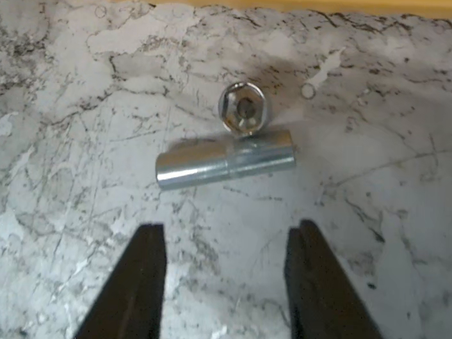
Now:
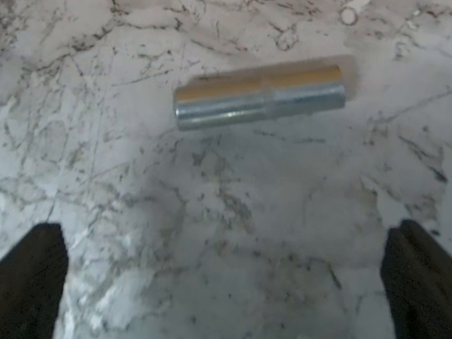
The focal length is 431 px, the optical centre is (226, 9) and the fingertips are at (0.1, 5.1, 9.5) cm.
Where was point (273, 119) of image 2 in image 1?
[239, 178]
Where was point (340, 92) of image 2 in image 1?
[294, 161]
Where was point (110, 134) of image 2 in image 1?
[107, 181]
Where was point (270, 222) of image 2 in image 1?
[233, 266]
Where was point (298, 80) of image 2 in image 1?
[258, 150]
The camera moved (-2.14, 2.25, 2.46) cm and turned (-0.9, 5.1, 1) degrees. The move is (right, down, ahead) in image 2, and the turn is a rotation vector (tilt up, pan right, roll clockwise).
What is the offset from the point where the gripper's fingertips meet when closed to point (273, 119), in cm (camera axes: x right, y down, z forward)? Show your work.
In image 1: (239, 178)
Lens distortion: small
With the camera's turn undone = (239, 178) rotated by (0.9, -5.1, -1) degrees = (204, 170)
Parallax in x = 204 - 273 = -69 px
Pixels from centre = 204 - 226 = -22 px
Depth = (focal length * move right - pixels from centre * move ahead) / parallax = (431 * (-2.14) - (-22) * 2.46) / (-69) = (-922.34 - (-54.12)) / (-69) = -868.22 / (-69) = 12.6 cm
Right of the camera: about 1.4 cm
Down from the camera: about 3.0 cm
From the fingertips = (right, down, depth) - fingertips = (1.4, 3.0, 12.6) - (0.1, 5.1, 9.5) = (1.3, -2.1, 3.1) cm
Is that point where the fingertips would close? no
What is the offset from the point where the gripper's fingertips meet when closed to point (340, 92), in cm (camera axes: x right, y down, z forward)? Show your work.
In image 1: (294, 161)
Lens distortion: small
With the camera's turn undone = (294, 161) rotated by (0.9, -5.1, -1) degrees = (257, 151)
Parallax in x = 257 - 340 = -83 px
Pixels from centre = 257 - 226 = 31 px
Depth = (focal length * move right - pixels from centre * move ahead) / parallax = (431 * (-2.14) - 31 * 2.46) / (-83) = (-922.34 - 76.26) / (-83) = -998.6 / (-83) = 12.0 cm
Right of the camera = (x - centre x) * depth / focal length = (340 - 226) * 12.0 / 431 = 3.2 cm
Down from the camera = (y - centre y) * depth / focal length = (92 - 9) * 12.0 / 431 = 2.3 cm
From the fingertips = (right, down, depth) - fingertips = (3.2, 2.3, 12.0) - (0.1, 5.1, 9.5) = (3.1, -2.8, 2.5) cm
Is that point where the fingertips would close? no
